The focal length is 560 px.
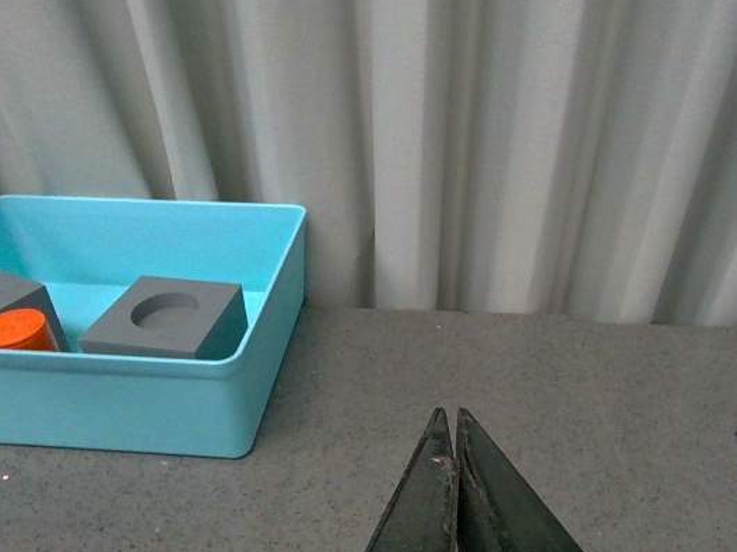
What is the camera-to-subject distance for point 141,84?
1.710 ft

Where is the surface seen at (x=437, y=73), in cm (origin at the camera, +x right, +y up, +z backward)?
(5.8, 16.9, -47.0)

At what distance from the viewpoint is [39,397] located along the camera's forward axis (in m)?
0.39

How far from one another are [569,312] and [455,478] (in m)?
0.59

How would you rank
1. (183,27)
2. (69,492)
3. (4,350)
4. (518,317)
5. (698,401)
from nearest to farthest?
(4,350) < (69,492) < (698,401) < (183,27) < (518,317)

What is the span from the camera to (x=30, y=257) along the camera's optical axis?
610mm

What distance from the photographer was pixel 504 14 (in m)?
0.47

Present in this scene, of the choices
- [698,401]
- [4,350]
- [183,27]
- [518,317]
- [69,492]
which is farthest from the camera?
[518,317]

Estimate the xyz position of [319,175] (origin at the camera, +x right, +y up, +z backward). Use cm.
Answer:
(-4.6, 9.6, -54.0)

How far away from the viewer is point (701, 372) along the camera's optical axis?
1.603ft

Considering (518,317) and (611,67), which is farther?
(518,317)

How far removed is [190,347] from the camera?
0.39 meters

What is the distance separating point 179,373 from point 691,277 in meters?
0.52

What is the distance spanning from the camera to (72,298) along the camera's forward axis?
60.1 cm

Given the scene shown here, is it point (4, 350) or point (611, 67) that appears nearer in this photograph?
point (4, 350)

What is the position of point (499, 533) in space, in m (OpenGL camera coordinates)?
(0.016, -0.032, -0.067)

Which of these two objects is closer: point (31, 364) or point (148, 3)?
point (31, 364)

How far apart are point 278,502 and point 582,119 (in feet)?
1.34

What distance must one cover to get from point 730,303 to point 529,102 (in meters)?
0.30

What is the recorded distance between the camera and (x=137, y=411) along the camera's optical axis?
384 millimetres

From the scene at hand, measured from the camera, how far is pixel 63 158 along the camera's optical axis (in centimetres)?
54.5

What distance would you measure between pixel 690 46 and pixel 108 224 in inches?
21.87

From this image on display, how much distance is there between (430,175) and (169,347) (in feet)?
0.89
